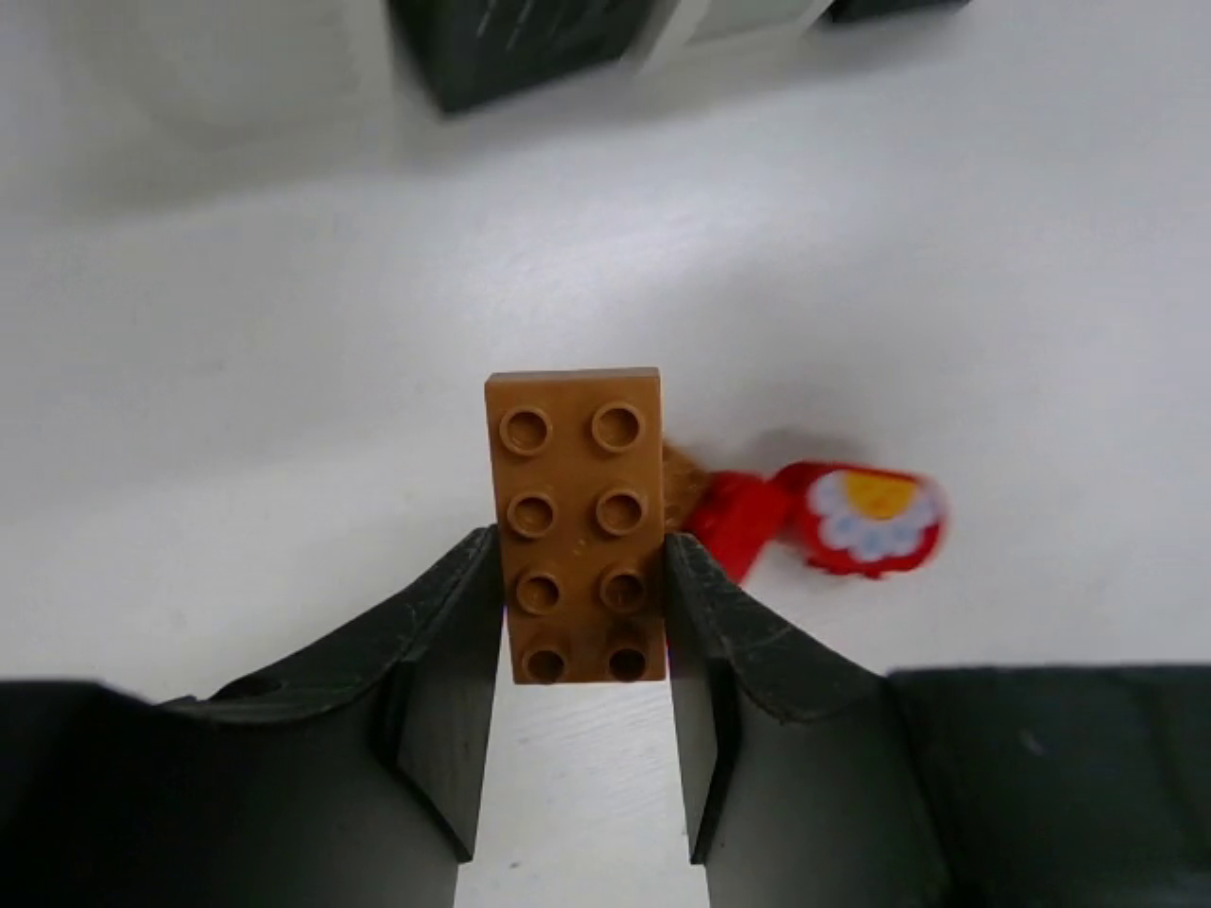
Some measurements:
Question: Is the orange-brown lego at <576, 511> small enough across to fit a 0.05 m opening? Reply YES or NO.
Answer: YES

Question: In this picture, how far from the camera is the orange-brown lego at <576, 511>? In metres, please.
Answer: About 0.137 m from the camera.

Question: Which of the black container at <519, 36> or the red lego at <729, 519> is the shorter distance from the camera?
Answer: Pretty sure it's the black container.

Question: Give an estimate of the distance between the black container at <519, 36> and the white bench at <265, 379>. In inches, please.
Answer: 5.7 in or so.

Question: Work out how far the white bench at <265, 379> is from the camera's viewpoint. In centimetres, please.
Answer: Depth: 26.6 cm.

